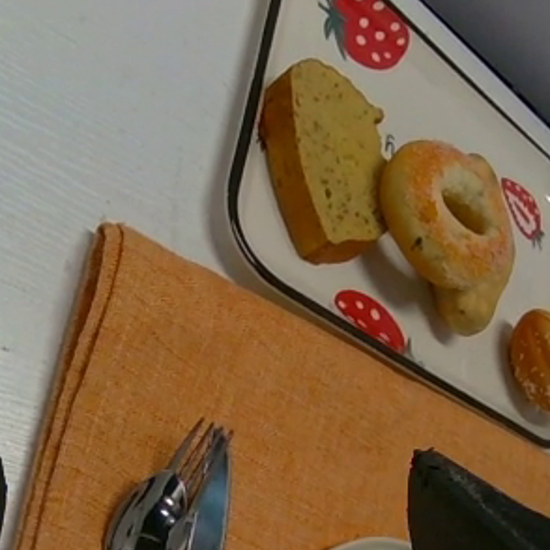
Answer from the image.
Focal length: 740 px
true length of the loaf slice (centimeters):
12.0
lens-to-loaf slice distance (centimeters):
42.7
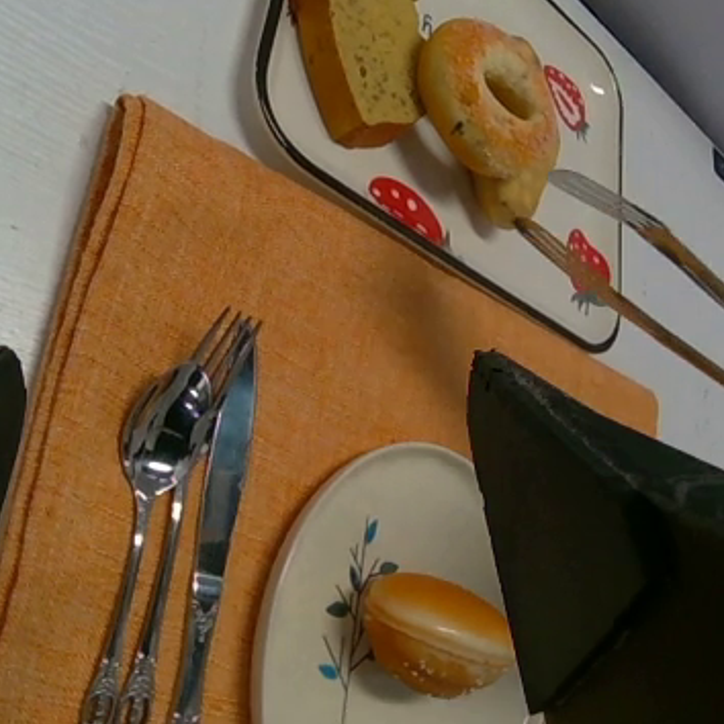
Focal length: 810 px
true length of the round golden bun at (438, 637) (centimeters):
6.7
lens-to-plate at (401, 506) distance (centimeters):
40.4
